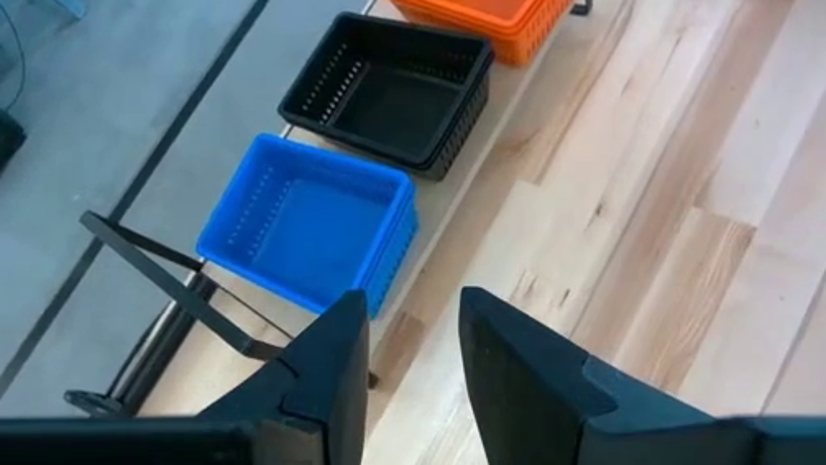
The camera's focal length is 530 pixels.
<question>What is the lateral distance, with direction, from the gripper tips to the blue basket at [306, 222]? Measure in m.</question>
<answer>Left by 0.062 metres</answer>
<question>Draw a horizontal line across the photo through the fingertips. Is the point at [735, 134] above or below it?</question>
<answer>Above</answer>
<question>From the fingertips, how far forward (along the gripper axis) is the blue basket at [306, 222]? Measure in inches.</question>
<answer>13.8 inches</answer>
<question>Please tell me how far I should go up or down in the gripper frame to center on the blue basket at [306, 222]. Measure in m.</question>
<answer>Down by 0.109 metres</answer>
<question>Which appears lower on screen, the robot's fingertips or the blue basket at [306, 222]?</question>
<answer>The robot's fingertips</answer>
